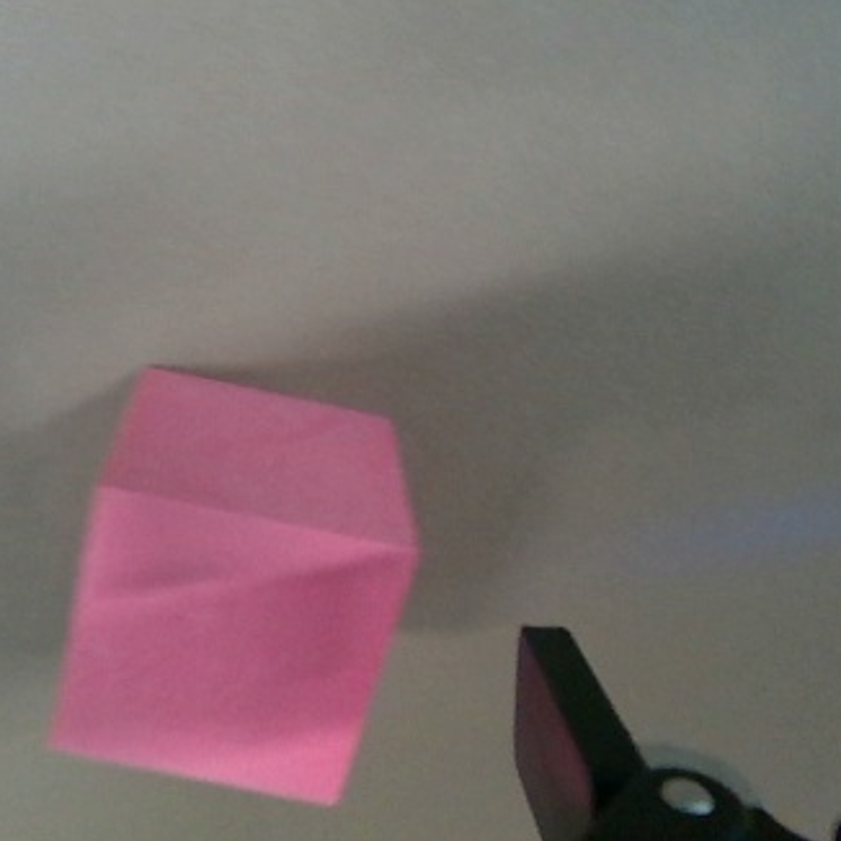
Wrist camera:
Operator: Find the offset of the hot pink block seen at [238, 589] from the fingertip point, expressed in the gripper frame. Measure in centimetres.
Robot: 0.1 centimetres to the right, 0.6 centimetres up, 2.2 centimetres forward
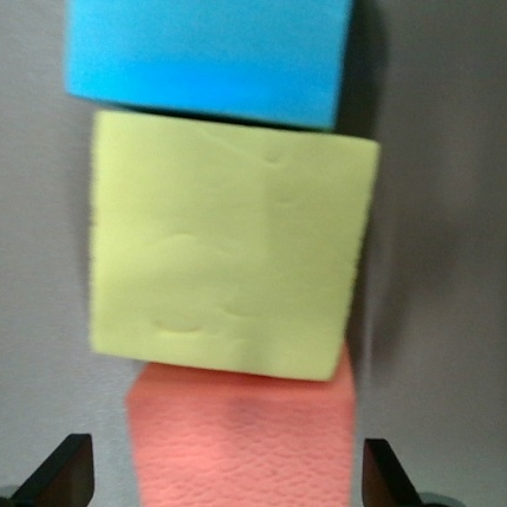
Operator: Find the offset of the salmon-orange cube seen at [241, 461] from the fingertip point, expressed in the gripper frame. Measure in centimetres.
Robot: 0.6 centimetres to the right, 2.3 centimetres up, 4.7 centimetres back
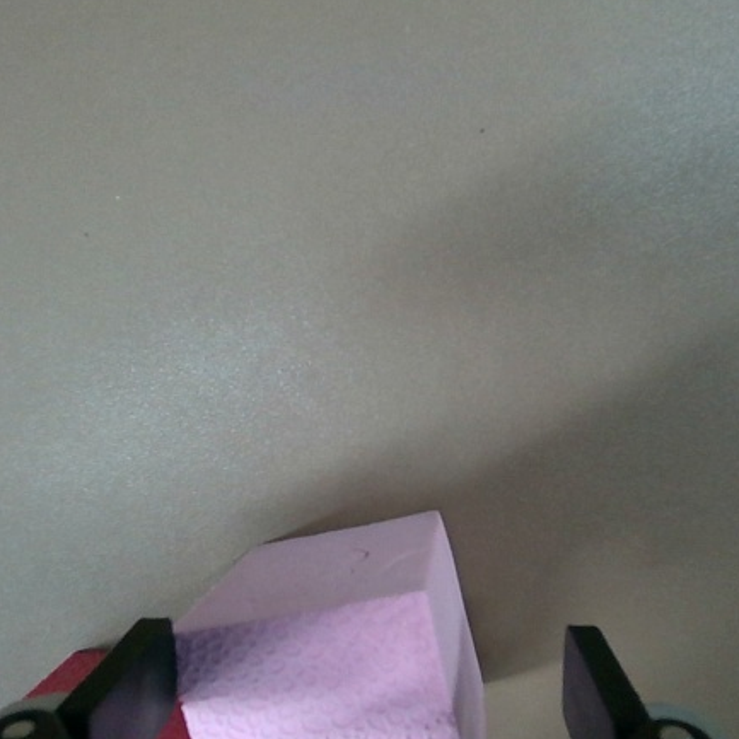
Operator: Find the offset of the pink block seen at [338, 707] from the fingertip point, expressed in the gripper frame. Measure in centimetres.
Robot: 0.6 centimetres to the left, 0.1 centimetres down, 2.1 centimetres back
